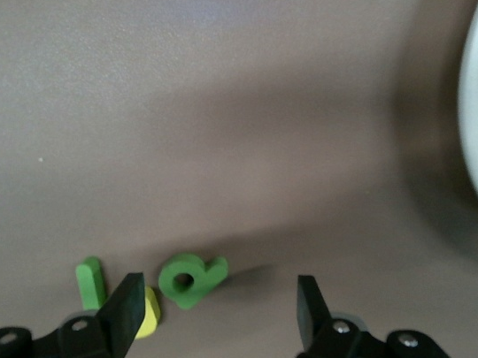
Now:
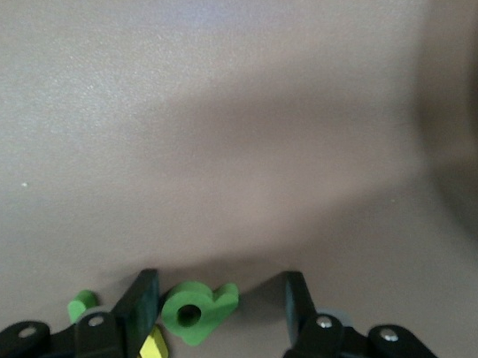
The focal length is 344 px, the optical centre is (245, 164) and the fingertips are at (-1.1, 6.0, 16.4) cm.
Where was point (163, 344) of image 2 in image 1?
[156, 305]
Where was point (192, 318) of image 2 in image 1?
[185, 284]
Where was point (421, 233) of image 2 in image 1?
[390, 221]
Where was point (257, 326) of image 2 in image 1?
[243, 295]
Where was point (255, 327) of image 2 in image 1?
[242, 296]
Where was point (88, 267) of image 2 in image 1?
[95, 236]
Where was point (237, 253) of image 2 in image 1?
[229, 230]
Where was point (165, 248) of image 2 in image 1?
[164, 223]
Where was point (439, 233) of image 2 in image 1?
[405, 221]
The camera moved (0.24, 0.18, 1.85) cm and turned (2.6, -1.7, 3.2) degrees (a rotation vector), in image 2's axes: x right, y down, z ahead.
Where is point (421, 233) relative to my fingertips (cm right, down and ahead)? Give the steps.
Same point in image 1: (390, 221)
Lens distortion: small
Corrected for the turn = (390, 221) rotated by (-2.6, 1.7, -3.2) degrees = (407, 229)
Disparity in x = 407 - 421 = -14 px
Pixels from centre = 407 - 245 = 162 px
Depth = (focal length · move right - pixels from centre · move ahead) / disparity = (344 · 0.24 - 162 · 1.85) / (-14) = (82.56 - 299.7) / (-14) = -217.14 / (-14) = 15.5 cm
Right of the camera = (x - centre x) · depth / focal length = (421 - 245) · 15.5 / 344 = 7.9 cm
Down from the camera = (y - centre y) · depth / focal length = (233 - 164) · 15.5 / 344 = 3.1 cm
Offset = (right, down, depth) - fingertips = (7.9, 3.1, 15.5) - (-1.1, 6.0, 16.4) = (9.0, -2.9, -0.9) cm
Would closing now pinch that exact spot? no
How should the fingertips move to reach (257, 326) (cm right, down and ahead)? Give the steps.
Same point in image 1: (243, 295)
Lens distortion: small
Corrected for the turn = (243, 295) rotated by (-2.6, 1.7, -3.2) degrees = (261, 313)
Disparity in y = 313 - 326 = -13 px
Pixels from centre = 313 - 164 = 149 px
Depth = (focal length · move down - pixels from centre · move ahead) / disparity = (344 · 0.18 - 149 · 1.85) / (-13) = (61.92 - 275.65) / (-13) = -213.73 / (-13) = 16.4 cm
Right of the camera = (x - centre x) · depth / focal length = (257 - 245) · 16.4 / 344 = 0.6 cm
Down from the camera = (y - centre y) · depth / focal length = (326 - 164) · 16.4 / 344 = 7.7 cm
Offset = (right, down, depth) - fingertips = (0.6, 7.7, 16.4) - (-1.1, 6.0, 16.4) = (1.7, 1.7, 0.0) cm
Would closing now pinch that exact spot? no
